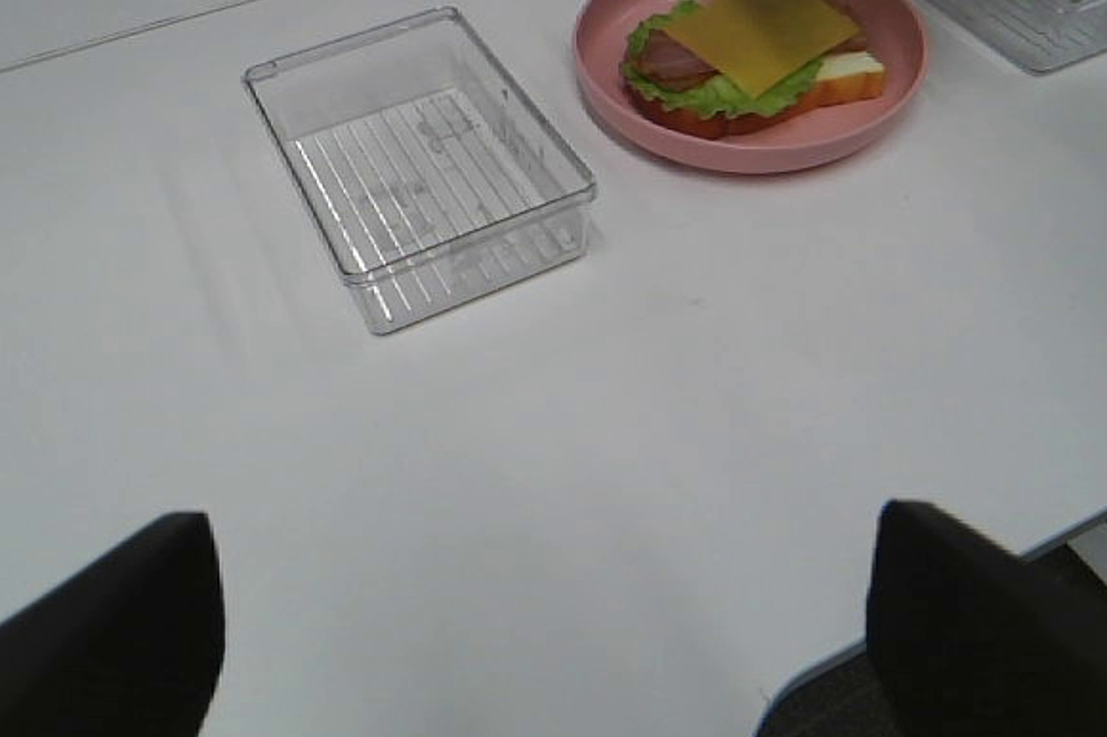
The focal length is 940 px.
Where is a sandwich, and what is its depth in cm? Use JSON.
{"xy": [743, 62], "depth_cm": 53.9}
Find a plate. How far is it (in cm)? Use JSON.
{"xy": [815, 138], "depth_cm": 53.9}
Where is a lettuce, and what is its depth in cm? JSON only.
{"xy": [712, 98], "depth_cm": 53.3}
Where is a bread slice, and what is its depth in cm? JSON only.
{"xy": [848, 75], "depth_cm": 54.6}
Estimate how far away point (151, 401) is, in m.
0.45
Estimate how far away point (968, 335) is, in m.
0.45
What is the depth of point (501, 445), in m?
0.42
